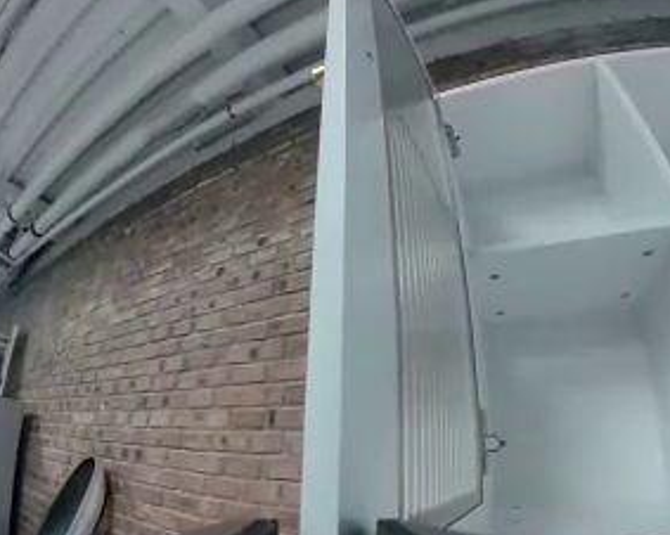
* **viewer distance to the cabinet door at (375, 268):** 15 cm.
* **depth gap the brick wall at (166, 384) vs pixel (387, 465):** 88 cm.
* **pixel (31, 121) observed depth:** 161 cm.
* **depth at pixel (505, 65):** 101 cm.
* **farther item, pixel (114, 398) vs pixel (29, 396):** Pixel (29, 396).
* **depth of pixel (581, 124):** 57 cm.
